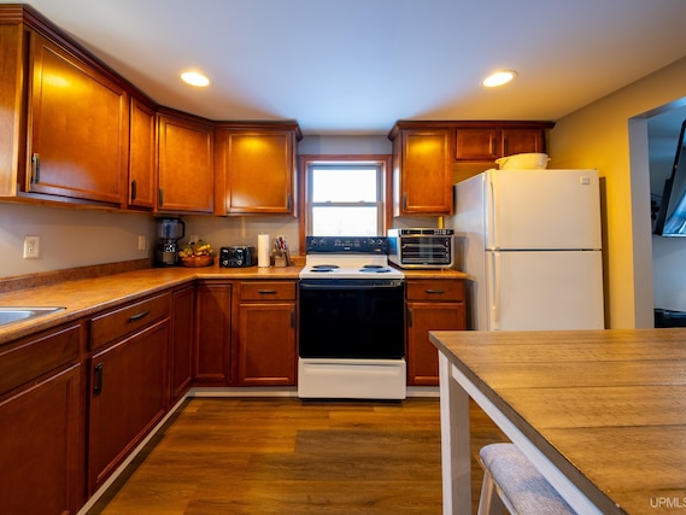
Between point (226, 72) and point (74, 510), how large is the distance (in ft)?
7.20

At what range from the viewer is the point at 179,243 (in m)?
2.68

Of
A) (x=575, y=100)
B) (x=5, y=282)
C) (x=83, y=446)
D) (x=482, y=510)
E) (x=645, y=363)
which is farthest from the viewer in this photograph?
(x=575, y=100)

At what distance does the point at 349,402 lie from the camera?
212 cm

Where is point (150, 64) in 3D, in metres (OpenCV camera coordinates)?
(-1.10, -1.10, 1.66)

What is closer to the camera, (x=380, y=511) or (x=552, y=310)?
(x=380, y=511)

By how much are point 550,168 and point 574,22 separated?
4.67 feet

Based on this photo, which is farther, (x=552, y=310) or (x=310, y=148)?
(x=310, y=148)

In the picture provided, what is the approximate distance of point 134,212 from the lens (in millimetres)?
2148

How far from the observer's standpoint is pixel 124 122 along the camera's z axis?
5.95 feet

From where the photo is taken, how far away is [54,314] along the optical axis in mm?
1009

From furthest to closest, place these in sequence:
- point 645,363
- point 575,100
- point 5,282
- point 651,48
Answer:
1. point 575,100
2. point 651,48
3. point 5,282
4. point 645,363

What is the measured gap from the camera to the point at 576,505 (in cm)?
42

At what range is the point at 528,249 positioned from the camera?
2.02 m

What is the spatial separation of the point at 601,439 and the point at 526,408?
0.33 feet

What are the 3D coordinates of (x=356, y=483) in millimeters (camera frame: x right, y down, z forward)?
(60, 1074, 1421)

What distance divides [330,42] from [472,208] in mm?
1454

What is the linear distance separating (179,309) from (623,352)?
208 cm

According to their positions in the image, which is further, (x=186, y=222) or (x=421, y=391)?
(x=186, y=222)

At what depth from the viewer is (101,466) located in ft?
4.05

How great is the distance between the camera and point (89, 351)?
115cm

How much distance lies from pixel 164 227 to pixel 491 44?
260cm

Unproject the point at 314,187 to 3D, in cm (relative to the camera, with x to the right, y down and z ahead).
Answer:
(-29, -68, 288)
